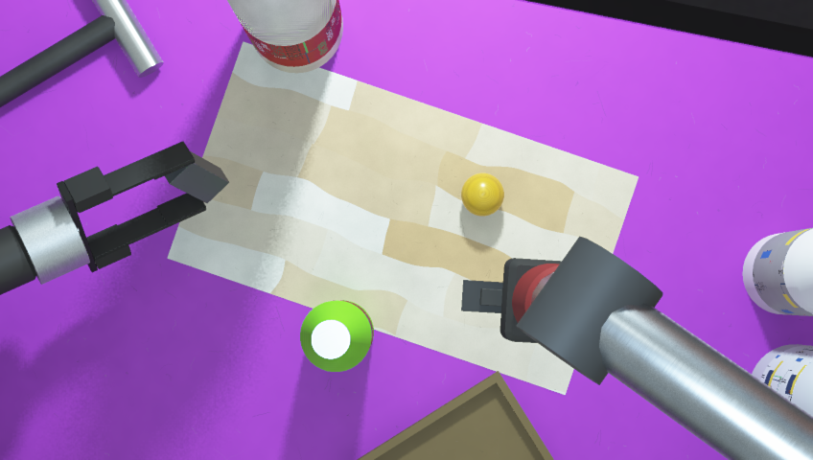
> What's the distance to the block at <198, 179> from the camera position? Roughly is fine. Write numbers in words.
One hundred thirty-two centimetres.
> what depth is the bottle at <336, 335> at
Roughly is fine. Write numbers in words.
One hundred eighteen centimetres.
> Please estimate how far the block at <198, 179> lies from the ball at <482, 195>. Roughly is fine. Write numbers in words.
Twenty-six centimetres.
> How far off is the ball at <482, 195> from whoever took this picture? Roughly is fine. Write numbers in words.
One hundred thirty-seven centimetres.
